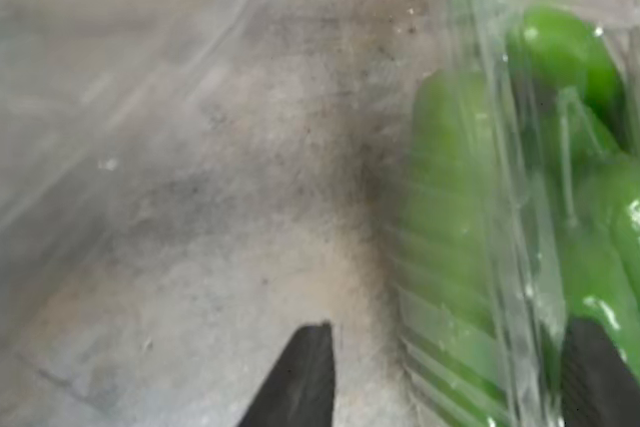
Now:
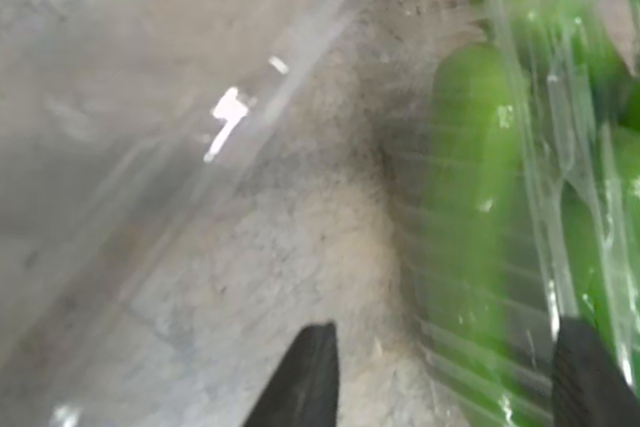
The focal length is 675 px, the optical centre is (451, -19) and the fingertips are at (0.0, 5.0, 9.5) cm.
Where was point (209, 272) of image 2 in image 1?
[134, 326]
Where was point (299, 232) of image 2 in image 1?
[237, 277]
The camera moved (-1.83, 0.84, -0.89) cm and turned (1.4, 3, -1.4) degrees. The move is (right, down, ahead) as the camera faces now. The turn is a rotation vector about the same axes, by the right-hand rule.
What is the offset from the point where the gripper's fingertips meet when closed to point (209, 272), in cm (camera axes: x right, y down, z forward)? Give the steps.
Match in image 1: (134, 326)
Lens distortion: small
With the camera's turn undone = (134, 326) rotated by (-1.4, -3, 1.4) degrees = (76, 348)
Disparity in x = 76 − 209 = -133 px
Pixels from centre = 76 − 451 = -375 px
Depth = (focal length × move right − pixels from centre × move ahead) ÷ disparity = (675 × (-1.83) − (-375) × (-0.89)) ÷ (-133) = (-1235.25 − 333.75) ÷ (-133) = -1569 ÷ (-133) = 11.8 cm
Right of the camera ≈ -4.2 cm
Down from the camera ≈ 4.8 cm
Offset = (right, down, depth) − fingertips = (-4.2, 4.8, 11.8) − (0.0, 5.0, 9.5) = (-4.2, -0.2, 2.3) cm
Is that point where the fingertips would close? no
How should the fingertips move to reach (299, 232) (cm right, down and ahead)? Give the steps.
Match in image 1: (237, 277)
Lens distortion: small
With the camera's turn undone = (237, 277) rotated by (-1.4, -3, 1.4) degrees = (187, 297)
Disparity in x = 187 − 299 = -112 px
Pixels from centre = 187 − 451 = -264 px
Depth = (focal length × move right − pixels from centre × move ahead) ÷ disparity = (675 × (-1.83) − (-264) × (-0.89)) ÷ (-112) = (-1235.25 − 234.96) ÷ (-112) = -1470.21 ÷ (-112) = 13.1 cm
Right of the camera ≈ -3.0 cm
Down from the camera ≈ 4.6 cm
Offset = (right, down, depth) − fingertips = (-3.0, 4.6, 13.1) − (0.0, 5.0, 9.5) = (-3.0, -0.4, 3.6) cm
Is that point where the fingertips would close? no
